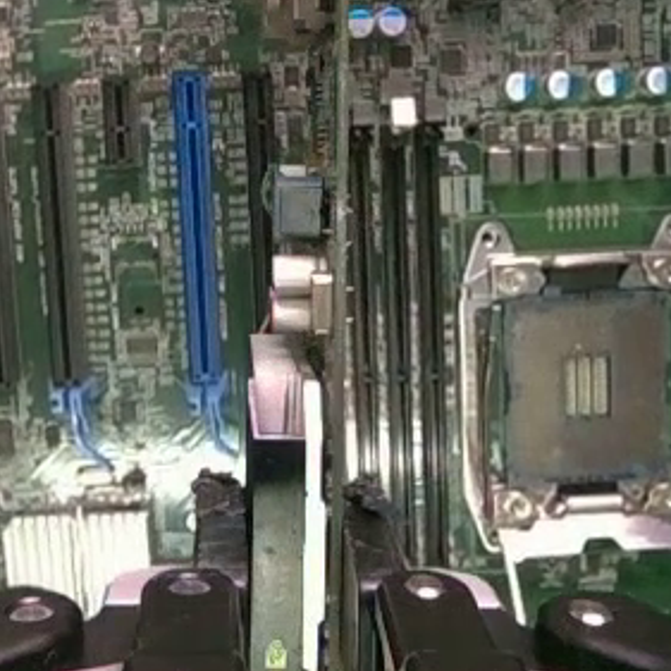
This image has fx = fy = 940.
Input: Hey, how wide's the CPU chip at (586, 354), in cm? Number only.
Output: 4.9
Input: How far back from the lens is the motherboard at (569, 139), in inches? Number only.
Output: 11.0
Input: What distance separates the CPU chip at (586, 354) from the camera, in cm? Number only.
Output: 28.5
